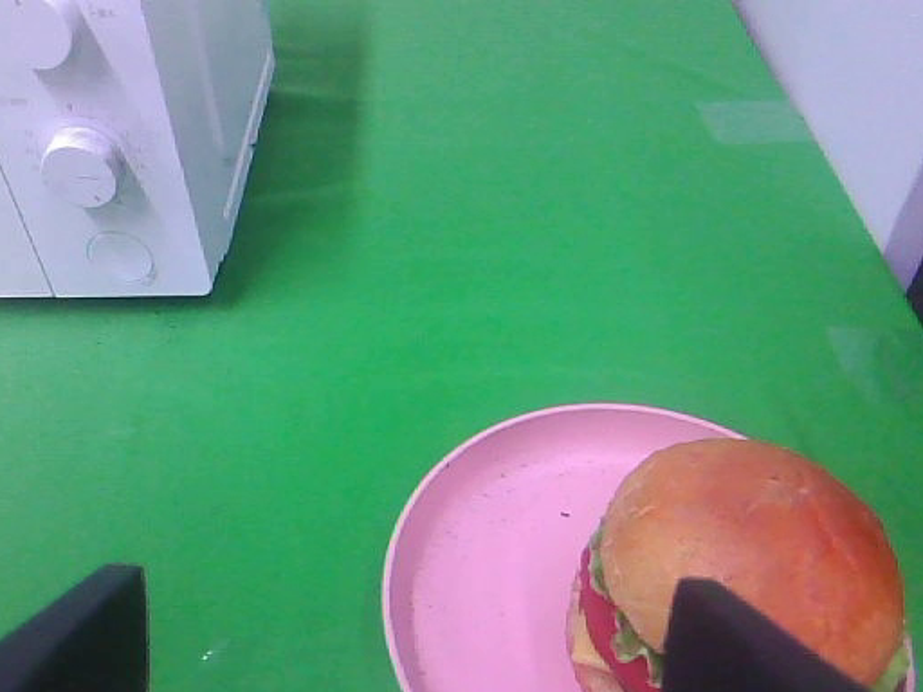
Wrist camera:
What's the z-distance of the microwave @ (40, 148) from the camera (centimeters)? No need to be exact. I'd estimate 45 cm.
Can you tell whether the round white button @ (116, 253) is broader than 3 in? nope
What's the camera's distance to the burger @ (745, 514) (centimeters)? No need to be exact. It's 31 cm away.
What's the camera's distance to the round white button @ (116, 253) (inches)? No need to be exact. Maybe 19 in.
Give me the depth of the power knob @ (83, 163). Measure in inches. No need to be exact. Close to 17 in.
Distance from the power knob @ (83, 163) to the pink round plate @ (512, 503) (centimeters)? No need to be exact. Just about 26 cm.
